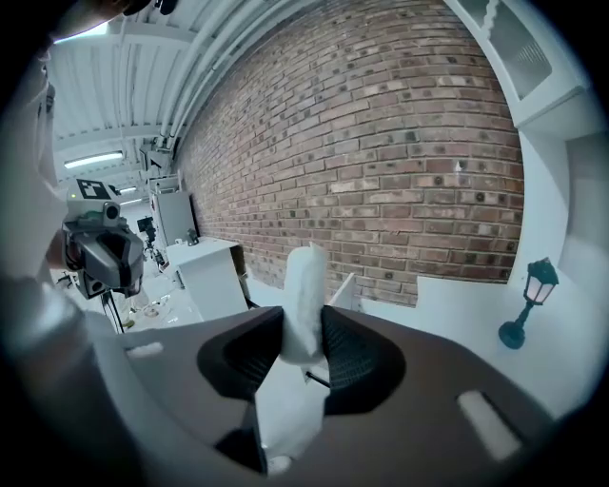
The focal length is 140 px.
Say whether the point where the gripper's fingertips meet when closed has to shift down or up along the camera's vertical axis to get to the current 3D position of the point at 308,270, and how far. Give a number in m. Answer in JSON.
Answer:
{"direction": "up", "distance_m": 0.030}

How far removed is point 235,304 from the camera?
1286 mm

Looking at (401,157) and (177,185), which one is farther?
(177,185)

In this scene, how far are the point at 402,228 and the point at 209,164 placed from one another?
6.146ft

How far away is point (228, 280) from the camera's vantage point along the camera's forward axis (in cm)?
123.2

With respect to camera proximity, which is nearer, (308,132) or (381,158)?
(381,158)

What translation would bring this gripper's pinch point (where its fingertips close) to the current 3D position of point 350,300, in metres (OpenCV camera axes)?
(0.198, 0.198, 0.458)

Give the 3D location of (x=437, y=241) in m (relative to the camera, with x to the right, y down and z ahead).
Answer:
(0.529, 0.002, 0.456)

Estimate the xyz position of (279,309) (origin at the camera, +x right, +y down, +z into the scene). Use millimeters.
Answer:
(-19, 50, 98)

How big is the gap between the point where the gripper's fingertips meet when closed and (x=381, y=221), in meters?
0.593

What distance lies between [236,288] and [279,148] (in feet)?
4.154

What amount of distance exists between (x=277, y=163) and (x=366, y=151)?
0.524m

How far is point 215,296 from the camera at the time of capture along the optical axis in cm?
112.2

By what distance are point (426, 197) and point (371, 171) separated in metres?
0.245

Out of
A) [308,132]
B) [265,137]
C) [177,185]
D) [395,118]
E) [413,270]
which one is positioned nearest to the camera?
[395,118]

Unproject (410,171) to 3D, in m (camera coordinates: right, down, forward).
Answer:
(0.407, -0.266, 0.450)

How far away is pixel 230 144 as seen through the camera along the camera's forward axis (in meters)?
1.022

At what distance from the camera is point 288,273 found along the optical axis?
0.112 meters

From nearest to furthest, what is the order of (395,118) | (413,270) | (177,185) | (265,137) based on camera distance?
(395,118), (413,270), (265,137), (177,185)

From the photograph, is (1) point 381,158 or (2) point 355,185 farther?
(2) point 355,185

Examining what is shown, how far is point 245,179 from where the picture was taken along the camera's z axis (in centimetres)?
101.8

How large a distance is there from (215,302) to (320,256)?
1412 millimetres

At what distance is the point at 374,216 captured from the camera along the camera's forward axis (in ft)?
1.927

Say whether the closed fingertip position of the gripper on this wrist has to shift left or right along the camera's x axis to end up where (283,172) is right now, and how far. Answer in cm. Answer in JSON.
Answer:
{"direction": "left", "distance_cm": 12.4}

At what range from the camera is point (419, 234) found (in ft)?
1.625

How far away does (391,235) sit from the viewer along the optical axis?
0.565 m

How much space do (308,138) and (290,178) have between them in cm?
23.8
